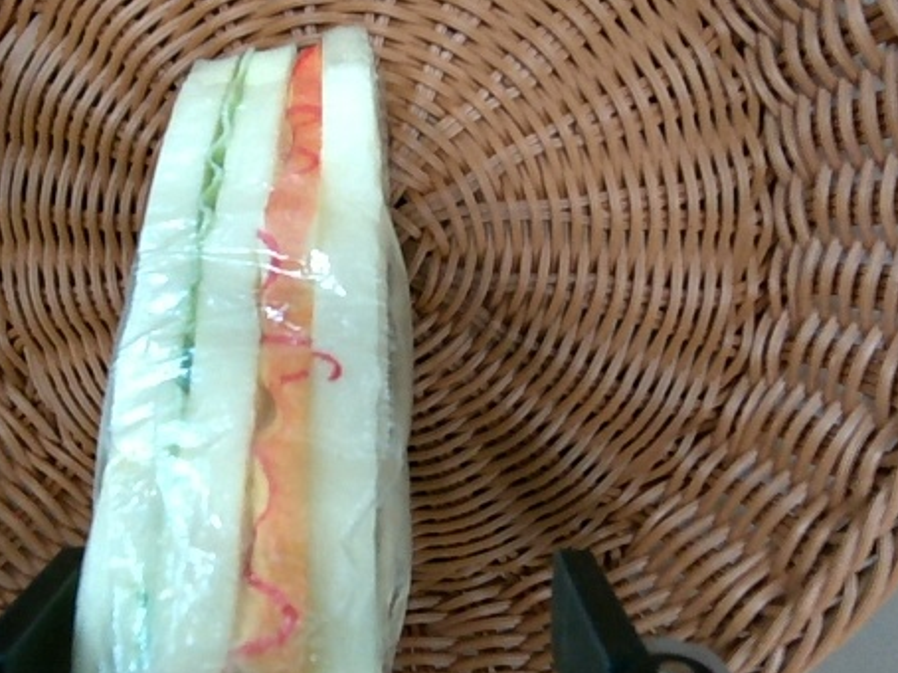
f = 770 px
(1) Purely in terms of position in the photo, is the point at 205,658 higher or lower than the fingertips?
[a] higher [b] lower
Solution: b
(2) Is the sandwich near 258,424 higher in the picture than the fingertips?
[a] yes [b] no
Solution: a
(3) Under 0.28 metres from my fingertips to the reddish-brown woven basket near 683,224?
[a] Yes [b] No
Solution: a
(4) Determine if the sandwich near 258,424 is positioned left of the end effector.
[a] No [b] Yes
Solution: b
